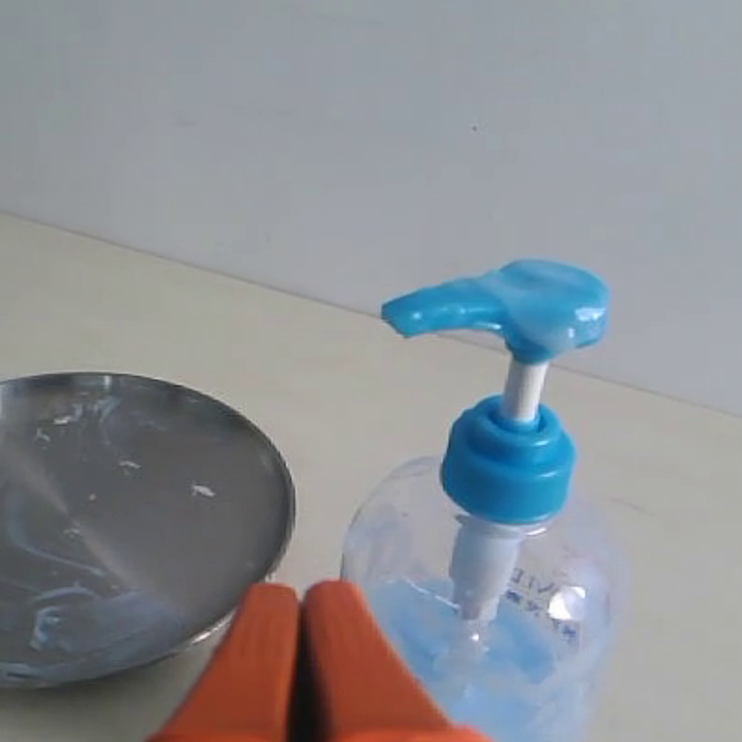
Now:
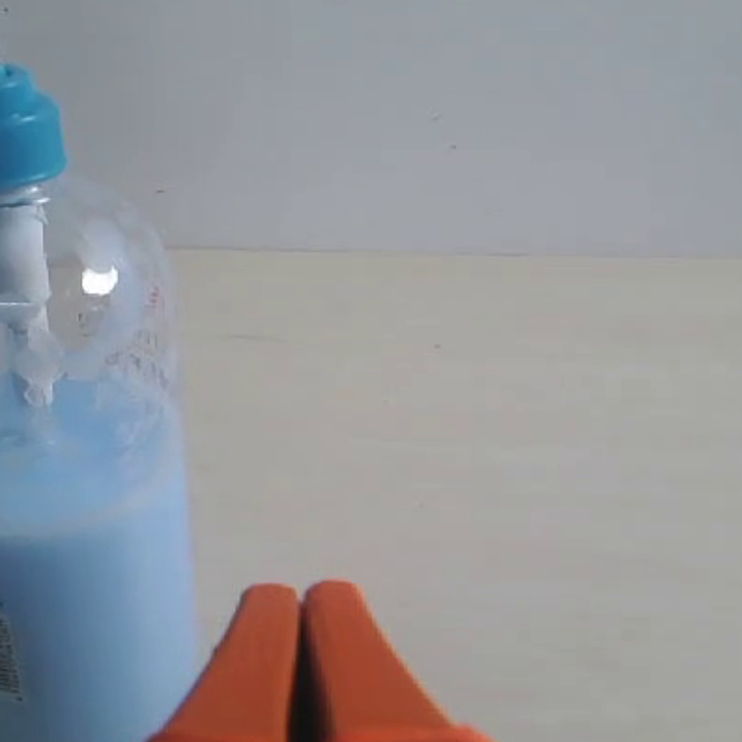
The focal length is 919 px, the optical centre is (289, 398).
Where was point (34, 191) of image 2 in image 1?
[529, 527]
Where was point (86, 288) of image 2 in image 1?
[551, 610]
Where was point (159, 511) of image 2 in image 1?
out of view
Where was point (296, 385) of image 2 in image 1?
[670, 578]
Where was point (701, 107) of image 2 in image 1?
out of view
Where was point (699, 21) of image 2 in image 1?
out of view
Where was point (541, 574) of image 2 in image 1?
out of view
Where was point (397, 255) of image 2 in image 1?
out of view
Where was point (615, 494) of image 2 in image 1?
out of view
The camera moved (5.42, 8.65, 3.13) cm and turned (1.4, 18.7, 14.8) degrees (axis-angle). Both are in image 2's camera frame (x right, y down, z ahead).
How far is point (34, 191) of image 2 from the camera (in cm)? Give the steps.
Match in image 1: (529, 527)
Lens distortion: small
Without the rotation = (529, 527) rotated by (-1.4, -18.7, -14.8) degrees = (254, 519)
Disparity in y = 519 - 191 = 328 px
Pixels from centre = 519 - 398 = 121 px
Depth = (focal length · move down - pixels from centre · move ahead) / disparity = (919 · 8.65 - 121 · 3.13) / 328 = (7949.35 - 378.73) / 328 = 7570.62 / 328 = 23.1 cm
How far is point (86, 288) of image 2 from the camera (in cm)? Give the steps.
Match in image 1: (551, 610)
Lens distortion: small
Without the rotation = (551, 610) rotated by (-1.4, -18.7, -14.8) degrees = (294, 590)
Disparity in y = 590 - 288 = 302 px
Pixels from centre = 590 - 398 = 192 px
Depth = (focal length · move down - pixels from centre · move ahead) / disparity = (919 · 8.65 - 192 · 3.13) / 302 = (7949.35 - 600.96) / 302 = 7348.39 / 302 = 24.3 cm
